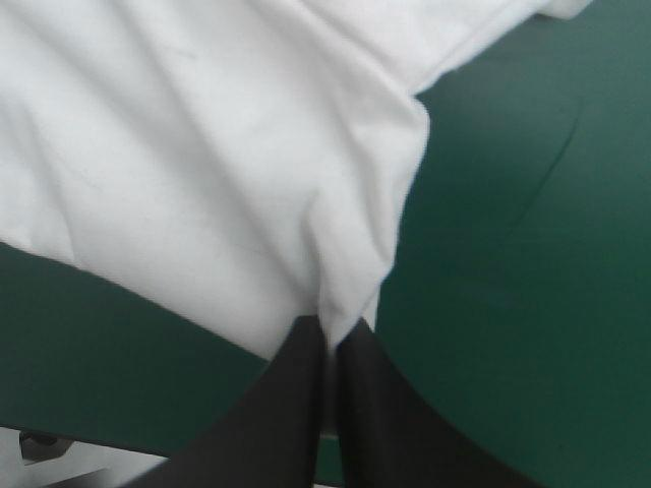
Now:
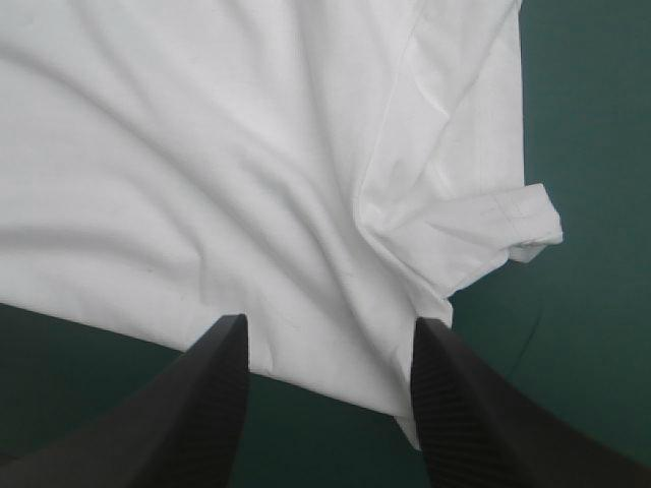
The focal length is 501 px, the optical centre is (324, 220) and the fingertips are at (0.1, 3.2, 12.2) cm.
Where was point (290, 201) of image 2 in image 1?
out of view
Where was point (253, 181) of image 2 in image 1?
out of view
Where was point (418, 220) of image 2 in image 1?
out of view
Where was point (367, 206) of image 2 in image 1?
out of view
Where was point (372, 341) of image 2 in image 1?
[253, 203]
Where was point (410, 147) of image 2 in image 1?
out of view
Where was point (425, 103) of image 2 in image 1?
out of view
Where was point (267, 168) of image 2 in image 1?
out of view
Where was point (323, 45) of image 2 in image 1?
out of view
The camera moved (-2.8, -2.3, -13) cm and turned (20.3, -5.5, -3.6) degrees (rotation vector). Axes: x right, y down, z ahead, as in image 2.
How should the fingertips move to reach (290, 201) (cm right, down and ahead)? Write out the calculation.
Match in image 1: out of view, so can't triangulate
Depth ≈ 26.1 cm
Right of the camera = (x - centre x) * depth / focal length = (290 - 324) * 26.1 / 501 = -1.8 cm
Down from the camera = (y - centre y) * depth / focal length = (201 - 220) * 26.1 / 501 = -1.0 cm
Offset = (right, down, depth) - fingertips = (-1.8, -1.0, 26.1) - (0.1, 3.2, 12.2) = (-1.9, -4.2, 13.9) cm
If I closed now, would that point be between the fingertips? no
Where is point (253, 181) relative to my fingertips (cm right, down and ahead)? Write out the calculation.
Match in image 1: out of view, so can't triangulate
Depth ≈ 26.9 cm
Right of the camera = (x - centre x) * depth / focal length = (253 - 324) * 26.9 / 501 = -3.8 cm
Down from the camera = (y - centre y) * depth / focal length = (181 - 220) * 26.9 / 501 = -2.1 cm
Offset = (right, down, depth) - fingertips = (-3.8, -2.1, 26.9) - (0.1, 3.2, 12.2) = (-3.9, -5.3, 14.7) cm
If I closed now, would that point be between the fingertips? no
